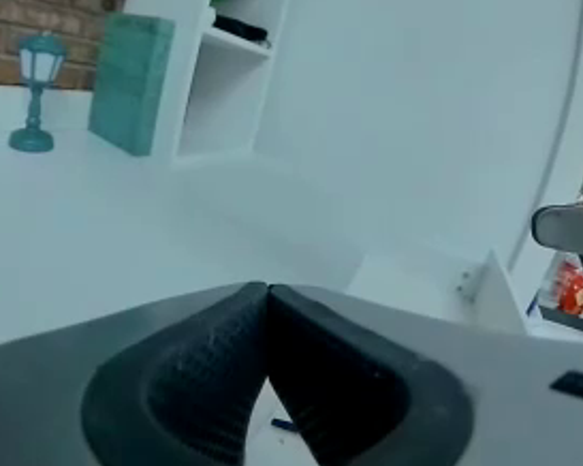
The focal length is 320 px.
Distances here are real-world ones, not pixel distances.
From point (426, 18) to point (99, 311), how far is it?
81.8cm

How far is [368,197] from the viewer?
0.810 metres

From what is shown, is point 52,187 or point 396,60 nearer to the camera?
point 52,187

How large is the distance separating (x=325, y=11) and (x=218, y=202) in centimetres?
54.4

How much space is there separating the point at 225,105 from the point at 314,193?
1.127 feet

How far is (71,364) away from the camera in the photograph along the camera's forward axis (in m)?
0.059

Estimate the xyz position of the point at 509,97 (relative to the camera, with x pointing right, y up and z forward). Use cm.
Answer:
(53.4, 28.9, 65.7)

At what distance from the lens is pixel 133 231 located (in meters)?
0.331

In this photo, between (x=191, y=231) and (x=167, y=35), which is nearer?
(x=191, y=231)

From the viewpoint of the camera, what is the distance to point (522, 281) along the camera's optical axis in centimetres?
82.2

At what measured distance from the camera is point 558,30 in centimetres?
56.8

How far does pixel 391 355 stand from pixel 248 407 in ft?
0.202

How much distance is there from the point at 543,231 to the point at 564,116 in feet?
2.475

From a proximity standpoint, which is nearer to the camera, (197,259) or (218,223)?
(197,259)

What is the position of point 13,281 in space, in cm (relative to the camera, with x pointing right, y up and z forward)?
(-21.0, -5.2, 20.9)

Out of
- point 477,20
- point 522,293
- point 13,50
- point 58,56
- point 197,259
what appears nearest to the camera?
point 197,259

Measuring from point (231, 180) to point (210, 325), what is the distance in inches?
19.84

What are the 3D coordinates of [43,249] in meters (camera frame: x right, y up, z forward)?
(-0.219, -0.028, 0.252)

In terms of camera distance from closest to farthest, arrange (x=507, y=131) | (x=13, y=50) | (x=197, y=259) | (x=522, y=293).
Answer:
(x=197, y=259)
(x=13, y=50)
(x=507, y=131)
(x=522, y=293)

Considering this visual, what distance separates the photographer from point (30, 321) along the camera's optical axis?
0.189m

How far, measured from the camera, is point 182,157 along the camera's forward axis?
56.8 centimetres

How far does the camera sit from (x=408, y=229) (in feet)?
2.705

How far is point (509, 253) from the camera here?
2.647 feet
